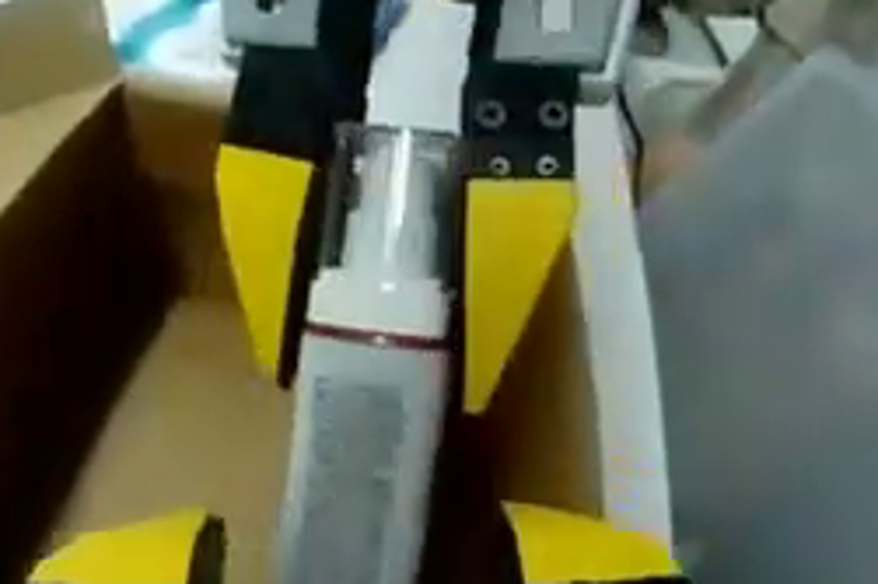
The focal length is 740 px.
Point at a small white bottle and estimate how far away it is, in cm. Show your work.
Pixel: (376, 326)
Edges: (295, 403), (440, 422)
Apparent span = sqrt((440 - 295)^2 + (422 - 403)^2) = 146 px
True span ≈ 2.8 cm
Depth = focal length * true span / apparent span = 740 * 2.8 / 146 = 14.2 cm
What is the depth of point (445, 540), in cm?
22.2
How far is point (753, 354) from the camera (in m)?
0.310
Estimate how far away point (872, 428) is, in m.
0.233
